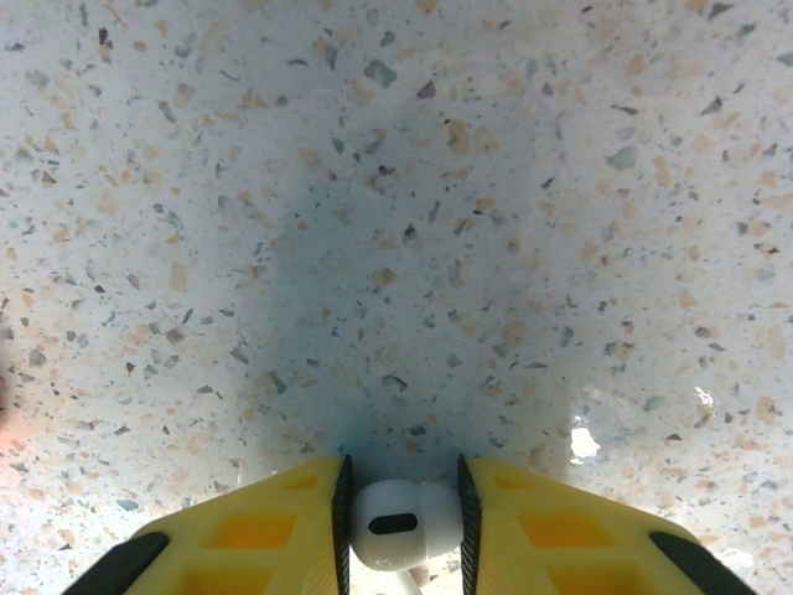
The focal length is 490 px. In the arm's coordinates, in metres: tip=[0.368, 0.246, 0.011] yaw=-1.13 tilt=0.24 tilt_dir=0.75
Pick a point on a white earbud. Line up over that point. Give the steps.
White earbud: at (397, 521)
Spot straight below the gripper: (405, 482)
Gap right in the image ≈ -0.001 m
Gap up in the image ≈ -0.002 m
Image right, in the arm's axes = (cos(yaw), sin(yaw)) = (cos(-1.13), sin(-1.13)) = (0.427, -0.904)
Image up, in the arm's axes = (-sin(yaw), cos(yaw)) = (0.904, 0.427)
Move = gap right × image right + gap up × image up = -0.001 × (0.427, -0.904) + (-0.002) × (0.904, 0.427) = (-0.002, 0.000) m
Target = tip + move = (0.368, 0.246) + (-0.002, 0.000) = (0.366, 0.246) m
Length of the move = √((-0.002)² + 0.000²) = 0.002 m
Lined up before the move (within 0.02 m)? 0.002 < 0.02, so yes
